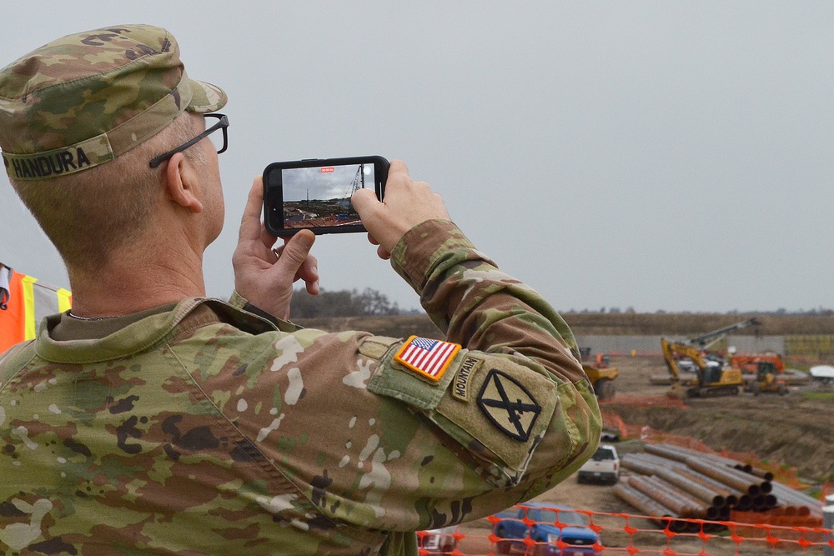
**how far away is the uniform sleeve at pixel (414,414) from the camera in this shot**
Its depth is about 125.6 centimeters.

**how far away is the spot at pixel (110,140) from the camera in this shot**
Its depth is about 128.6 centimeters.

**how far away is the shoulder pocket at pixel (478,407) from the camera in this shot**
Its depth is about 125.1 centimeters.

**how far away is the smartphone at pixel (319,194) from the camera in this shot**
Its depth is about 154.0 centimeters.

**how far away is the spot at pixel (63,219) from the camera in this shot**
Its depth is about 130.2 centimeters.

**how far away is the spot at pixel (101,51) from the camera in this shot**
Its depth is about 130.3 centimeters.

